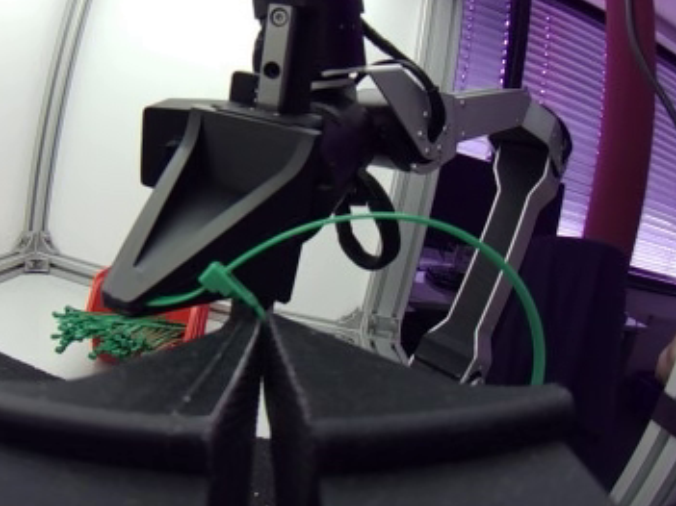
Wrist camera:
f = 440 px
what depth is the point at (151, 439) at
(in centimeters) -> 3.6
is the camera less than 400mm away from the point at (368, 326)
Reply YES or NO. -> NO
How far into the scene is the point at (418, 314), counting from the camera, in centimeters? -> 138.9
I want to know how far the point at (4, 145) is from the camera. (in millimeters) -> 611
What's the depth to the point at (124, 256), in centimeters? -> 10.4
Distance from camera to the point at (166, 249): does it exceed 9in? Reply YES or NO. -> NO
